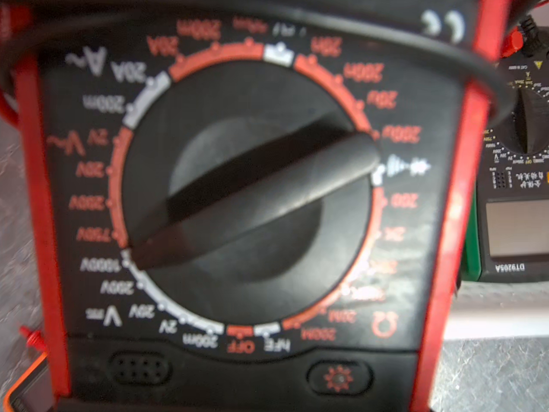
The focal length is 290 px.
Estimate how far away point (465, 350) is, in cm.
27.0
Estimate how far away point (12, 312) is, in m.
0.289
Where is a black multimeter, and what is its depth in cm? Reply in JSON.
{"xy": [527, 243], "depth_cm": 19.9}
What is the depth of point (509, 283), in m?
0.200
